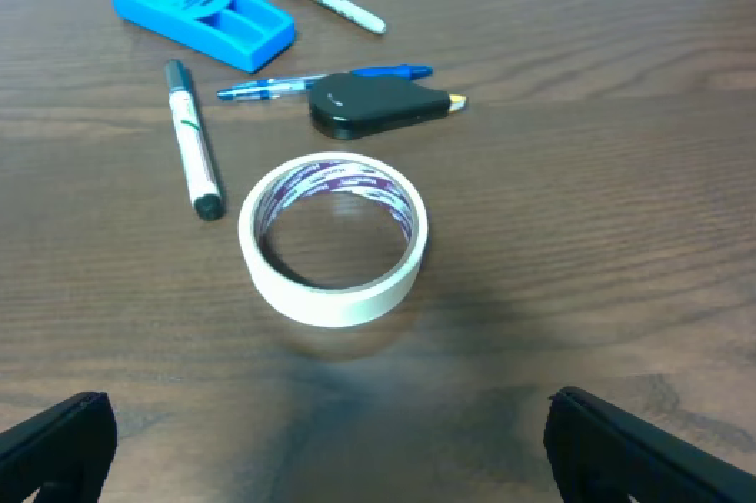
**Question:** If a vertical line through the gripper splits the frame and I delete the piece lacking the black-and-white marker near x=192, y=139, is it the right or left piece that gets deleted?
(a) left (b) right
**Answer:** b

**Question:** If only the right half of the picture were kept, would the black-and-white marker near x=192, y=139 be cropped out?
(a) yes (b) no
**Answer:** a

